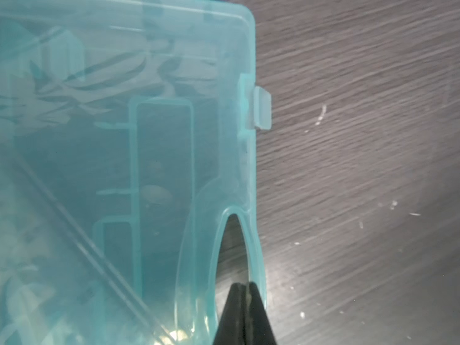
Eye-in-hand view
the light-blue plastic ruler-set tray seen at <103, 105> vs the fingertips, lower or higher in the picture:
Higher.
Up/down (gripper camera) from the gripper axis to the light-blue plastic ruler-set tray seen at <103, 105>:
Up.
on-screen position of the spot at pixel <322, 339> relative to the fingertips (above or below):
Below.
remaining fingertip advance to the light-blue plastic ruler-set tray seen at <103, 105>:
1.4 inches.
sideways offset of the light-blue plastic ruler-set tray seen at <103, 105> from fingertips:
2.4 inches left.
